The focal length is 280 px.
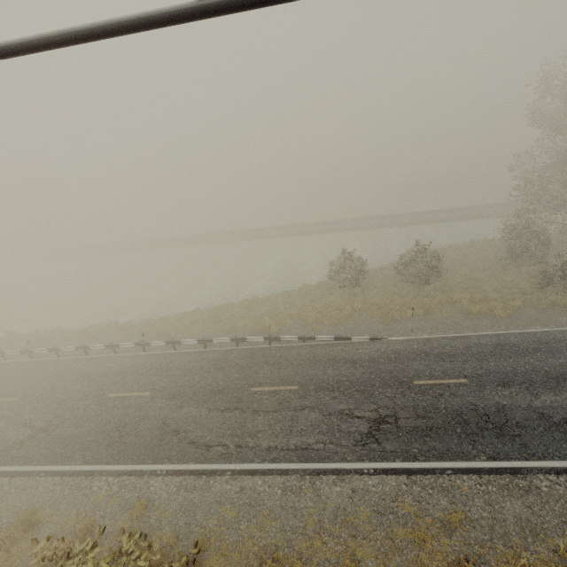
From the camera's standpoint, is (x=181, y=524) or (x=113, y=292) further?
(x=113, y=292)

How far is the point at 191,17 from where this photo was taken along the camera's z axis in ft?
4.69

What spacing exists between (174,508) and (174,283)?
24.7 m

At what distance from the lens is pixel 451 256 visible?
26.0m

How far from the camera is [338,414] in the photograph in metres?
11.6

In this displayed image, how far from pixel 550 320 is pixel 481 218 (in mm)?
28299

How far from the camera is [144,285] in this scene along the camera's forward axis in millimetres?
31891

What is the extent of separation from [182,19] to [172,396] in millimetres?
14826

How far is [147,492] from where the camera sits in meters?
9.89

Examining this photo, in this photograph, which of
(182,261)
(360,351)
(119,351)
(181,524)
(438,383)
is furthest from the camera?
(182,261)

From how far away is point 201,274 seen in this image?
32938 mm

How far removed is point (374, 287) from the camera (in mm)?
22406

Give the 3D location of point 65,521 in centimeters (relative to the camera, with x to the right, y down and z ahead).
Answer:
(-714, 778, 927)

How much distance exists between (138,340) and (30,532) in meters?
11.4

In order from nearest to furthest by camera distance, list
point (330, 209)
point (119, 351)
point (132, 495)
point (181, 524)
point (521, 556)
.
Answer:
1. point (521, 556)
2. point (181, 524)
3. point (132, 495)
4. point (119, 351)
5. point (330, 209)

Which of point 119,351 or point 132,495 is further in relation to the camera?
point 119,351

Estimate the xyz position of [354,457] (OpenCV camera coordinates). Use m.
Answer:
(2.50, 6.10, 9.93)

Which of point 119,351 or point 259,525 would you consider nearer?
point 259,525

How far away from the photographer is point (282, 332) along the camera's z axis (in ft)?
59.9
